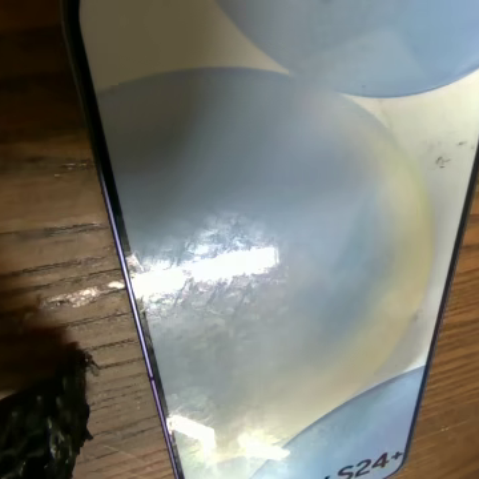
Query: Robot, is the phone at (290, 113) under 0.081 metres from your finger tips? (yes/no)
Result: Yes.
